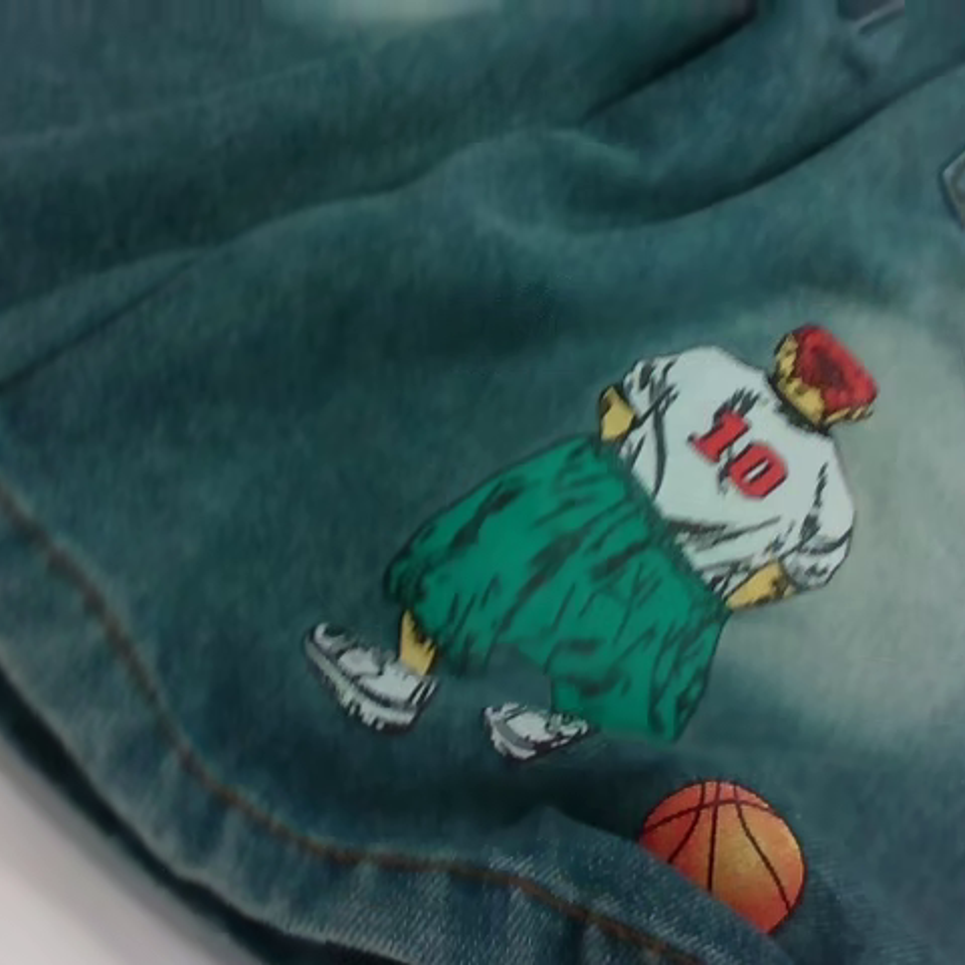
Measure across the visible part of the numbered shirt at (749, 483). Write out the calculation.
True span ≈ 5.6 cm
Endpoints: (668, 356), (814, 585)
Span in the image = √((814 − 668)² + (585 − 356)²) = 272 px
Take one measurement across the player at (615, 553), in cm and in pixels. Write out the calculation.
True span ≈ 5.2 cm
Endpoints: (540, 454), (707, 674)
Span in the image = √((707 − 540)² + (674 − 454)²) = 276 px
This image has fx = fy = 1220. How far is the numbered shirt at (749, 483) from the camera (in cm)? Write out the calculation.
Distance = focal length × true span ÷ span in the image = 1220 × 5.6 ÷ 272 = 25.1 cm
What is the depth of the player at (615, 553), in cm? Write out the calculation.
Distance = focal length × true span ÷ span in the image = 1220 × 5.2 ÷ 276 = 23.0 cm
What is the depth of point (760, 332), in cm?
27.4
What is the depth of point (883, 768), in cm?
23.8
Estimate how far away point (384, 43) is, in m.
0.24
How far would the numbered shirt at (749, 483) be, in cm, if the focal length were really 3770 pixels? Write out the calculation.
Distance = focal length × true span ÷ span in the image = 3770 × 5.6 ÷ 272 = 77.6 cm
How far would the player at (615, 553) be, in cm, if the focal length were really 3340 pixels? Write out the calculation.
Distance = focal length × true span ÷ span in the image = 3340 × 5.2 ÷ 276 = 62.9 cm
